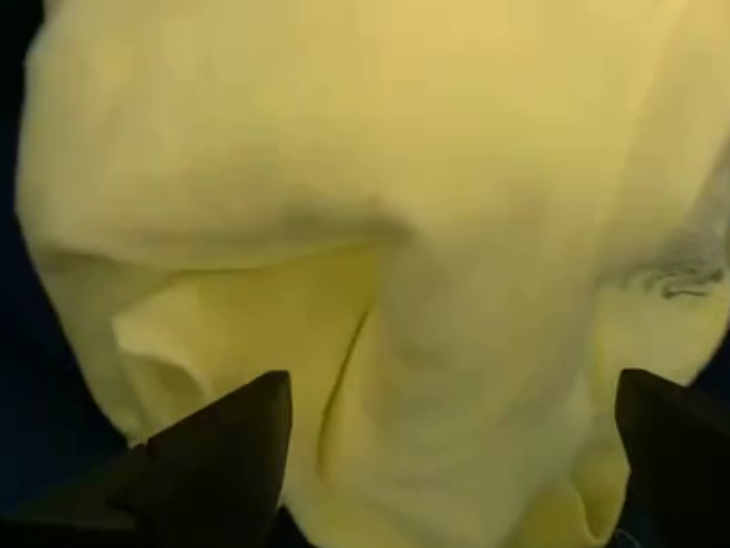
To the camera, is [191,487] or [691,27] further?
[691,27]

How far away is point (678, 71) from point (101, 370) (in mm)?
135

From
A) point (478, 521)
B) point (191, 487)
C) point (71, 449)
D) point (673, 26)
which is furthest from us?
point (71, 449)

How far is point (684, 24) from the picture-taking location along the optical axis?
0.324ft

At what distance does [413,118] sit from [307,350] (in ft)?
0.183

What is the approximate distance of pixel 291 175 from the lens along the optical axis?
9.9 cm

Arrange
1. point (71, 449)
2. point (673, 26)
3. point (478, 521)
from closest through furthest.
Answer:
point (673, 26), point (478, 521), point (71, 449)

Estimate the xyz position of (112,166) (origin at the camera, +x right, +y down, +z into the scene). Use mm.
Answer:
(-45, -19, 107)

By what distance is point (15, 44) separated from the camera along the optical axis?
0.177 m

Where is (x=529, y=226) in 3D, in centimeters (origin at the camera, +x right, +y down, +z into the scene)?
(2.8, -0.8, 10.0)

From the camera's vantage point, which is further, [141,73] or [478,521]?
[478,521]

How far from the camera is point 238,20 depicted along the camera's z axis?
0.102m

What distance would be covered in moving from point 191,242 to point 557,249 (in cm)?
6.6

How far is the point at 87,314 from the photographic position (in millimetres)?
127

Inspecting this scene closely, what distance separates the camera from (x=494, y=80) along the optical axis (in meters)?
0.097

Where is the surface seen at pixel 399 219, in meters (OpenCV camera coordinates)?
(0.006, -0.009, 0.099)

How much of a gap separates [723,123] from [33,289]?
189 millimetres

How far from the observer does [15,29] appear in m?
0.174

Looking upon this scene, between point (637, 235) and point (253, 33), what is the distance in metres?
0.076

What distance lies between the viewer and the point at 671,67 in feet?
0.324

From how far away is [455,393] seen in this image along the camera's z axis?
113 mm

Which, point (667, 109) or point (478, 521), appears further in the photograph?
point (478, 521)

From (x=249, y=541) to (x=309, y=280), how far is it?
5.5cm
